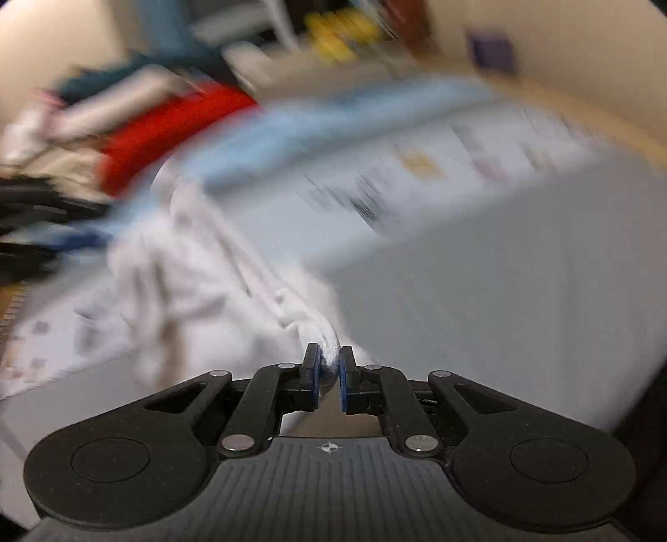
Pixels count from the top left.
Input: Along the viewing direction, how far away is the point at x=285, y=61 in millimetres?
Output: 1641
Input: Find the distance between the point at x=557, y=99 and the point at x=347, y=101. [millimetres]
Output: 802
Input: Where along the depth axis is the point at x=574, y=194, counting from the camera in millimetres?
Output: 410
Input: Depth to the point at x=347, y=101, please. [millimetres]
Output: 1112
